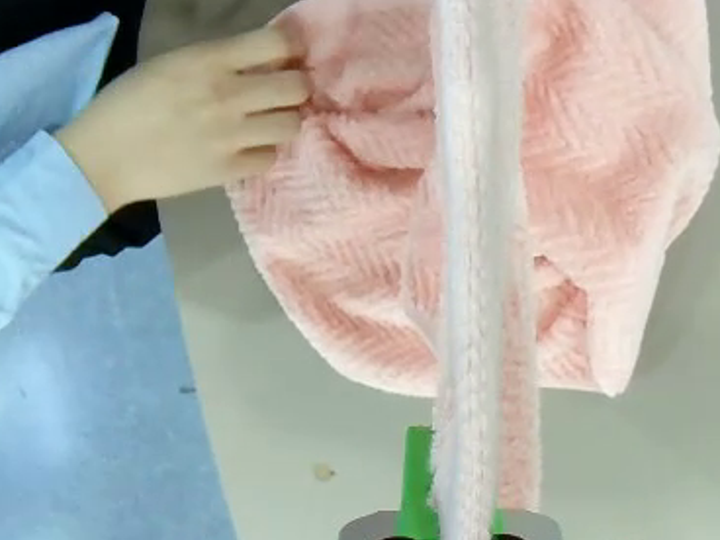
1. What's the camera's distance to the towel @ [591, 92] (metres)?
Roughly 0.352 m.
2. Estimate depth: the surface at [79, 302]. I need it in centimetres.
That's 173.0 cm.
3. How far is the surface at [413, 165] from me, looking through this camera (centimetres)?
Close to 45.3 cm.
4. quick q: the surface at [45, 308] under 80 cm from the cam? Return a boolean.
False
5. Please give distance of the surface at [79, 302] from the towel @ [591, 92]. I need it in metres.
About 1.626 m, straight-line.
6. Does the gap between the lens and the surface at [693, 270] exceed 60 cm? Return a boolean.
False
